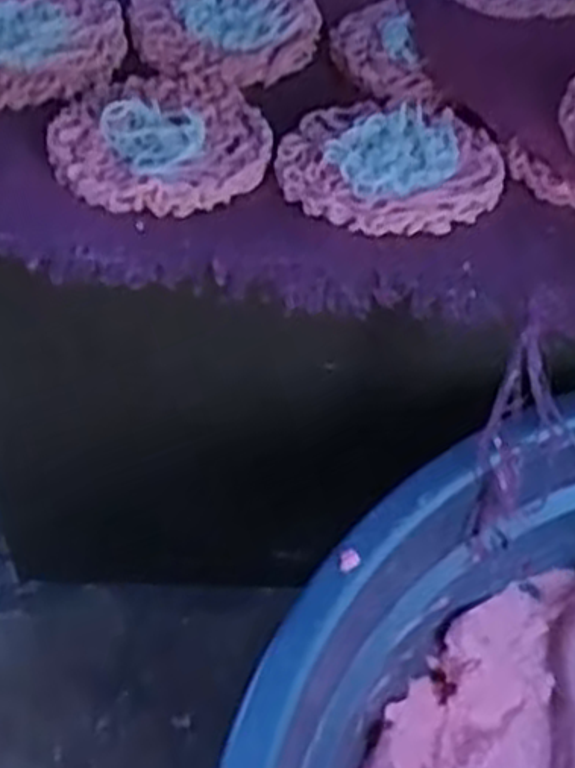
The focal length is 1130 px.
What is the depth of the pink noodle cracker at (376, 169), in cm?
40.1
